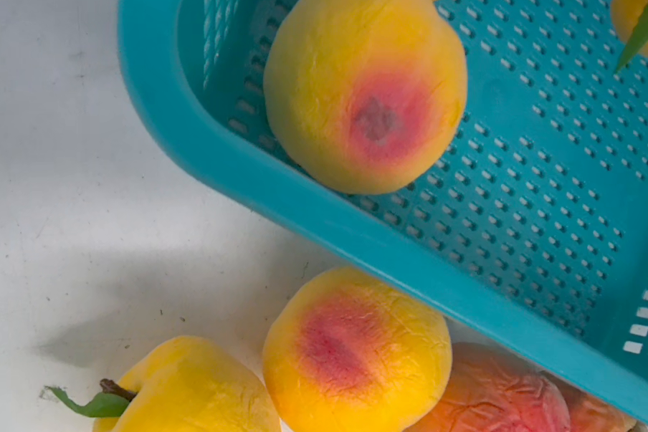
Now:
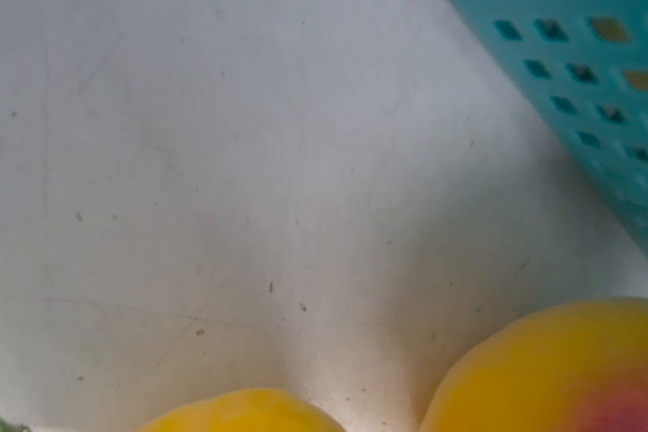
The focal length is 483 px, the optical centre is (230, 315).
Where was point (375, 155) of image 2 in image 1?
[197, 231]
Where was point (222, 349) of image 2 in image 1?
[143, 351]
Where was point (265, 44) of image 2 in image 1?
[126, 195]
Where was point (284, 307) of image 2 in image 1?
[171, 320]
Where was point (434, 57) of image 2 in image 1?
hidden
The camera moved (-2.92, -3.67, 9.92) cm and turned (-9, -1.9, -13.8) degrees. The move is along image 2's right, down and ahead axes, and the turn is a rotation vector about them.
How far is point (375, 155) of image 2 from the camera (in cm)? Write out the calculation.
Match in image 1: (197, 231)
Lens distortion: small, but non-square pixels can throw off triangulation
Estimated depth ~ 11.6 cm
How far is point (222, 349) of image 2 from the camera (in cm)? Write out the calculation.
Match in image 1: (143, 351)
Lens distortion: small
With the camera's turn undone = (143, 351) rotated by (9, 1.9, 13.8) degrees = (162, 256)
Parallax in y = 256 - 349 = -93 px
Pixels from centre = 256 - 315 = -59 px
Depth = (focal length * move down - pixels from centre * move ahead) / parallax = (483 * (-3.67) - (-59) * 9.92) / (-93) = (-1772.61 - (-585.28)) / (-93) = -1187.33 / (-93) = 12.8 cm
